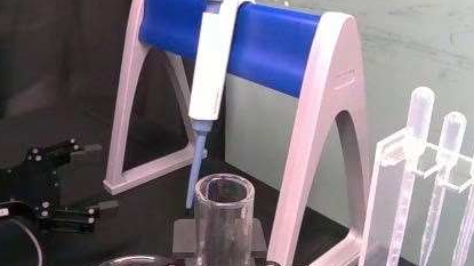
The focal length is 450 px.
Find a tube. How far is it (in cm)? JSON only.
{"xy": [225, 195], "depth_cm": 14.4}
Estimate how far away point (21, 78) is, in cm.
86.5
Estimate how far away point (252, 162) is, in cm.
110.1
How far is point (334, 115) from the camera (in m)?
0.37
